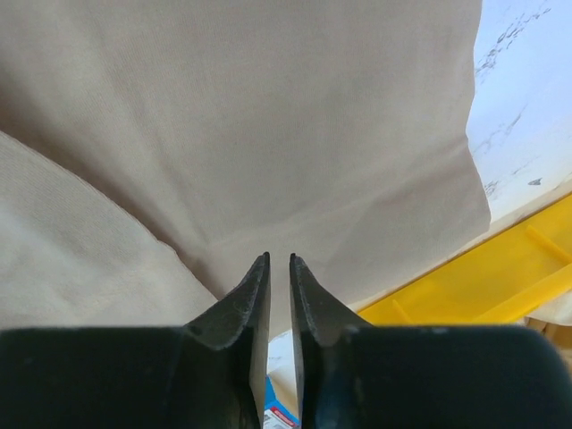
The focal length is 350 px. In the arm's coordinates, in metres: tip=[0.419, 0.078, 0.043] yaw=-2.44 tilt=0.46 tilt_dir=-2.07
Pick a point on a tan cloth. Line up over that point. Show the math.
Tan cloth: pixel (248, 127)
Going straight down, the gripper lands at: (255, 223)
Gap right in the image: about 0.000 m
Gap up in the image: about 0.050 m
Image right, in the arm's axes = (cos(yaw), sin(yaw)) = (cos(-2.44), sin(-2.44)) = (-0.764, -0.645)
Image up, in the arm's axes = (-sin(yaw), cos(yaw)) = (0.645, -0.764)
Move = gap right * image right + gap up * image up = 0.000 * (-0.764, -0.645) + 0.050 * (0.645, -0.764) = (0.032, -0.038) m
New position = tip + move = (0.419, 0.078) + (0.032, -0.038) = (0.451, 0.040) m
Length of the move = sqrt(0.032^2 + (-0.038)^2) = 0.050 m
Lined up to begin with (within 0.02 m)? 0.050 >= 0.02, so no
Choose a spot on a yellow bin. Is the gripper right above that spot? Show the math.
Yellow bin: pixel (497, 281)
Going straight down, the gripper lands at: (255, 223)
Gap right in the image: about 0.165 m
Gap up in the image: about -0.086 m
Image right, in the arm's axes = (cos(yaw), sin(yaw)) = (cos(-2.44), sin(-2.44)) = (-0.764, -0.645)
Image up, in the arm's axes = (-sin(yaw), cos(yaw)) = (0.645, -0.764)
Move = gap right * image right + gap up * image up = 0.165 * (-0.764, -0.645) + (-0.086) * (0.645, -0.764) = (-0.182, -0.041) m
New position = tip + move = (0.419, 0.078) + (-0.182, -0.041) = (0.237, 0.037) m
Length of the move = sqrt((-0.182)^2 + (-0.041)^2) = 0.187 m
Lined up (within 0.02 m)? 0.187 >= 0.02, so no
